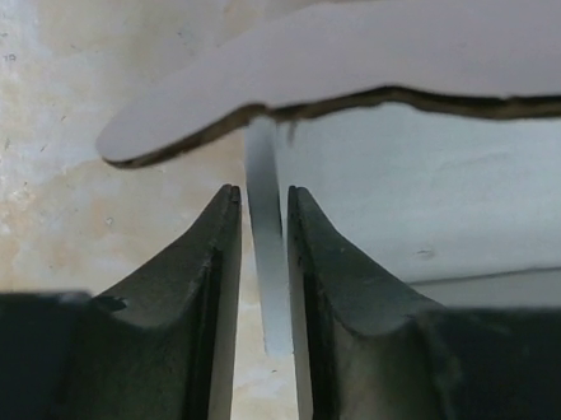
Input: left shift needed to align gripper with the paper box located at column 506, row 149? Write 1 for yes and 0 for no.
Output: 0
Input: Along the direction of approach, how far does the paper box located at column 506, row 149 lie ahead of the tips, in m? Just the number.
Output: 0.024
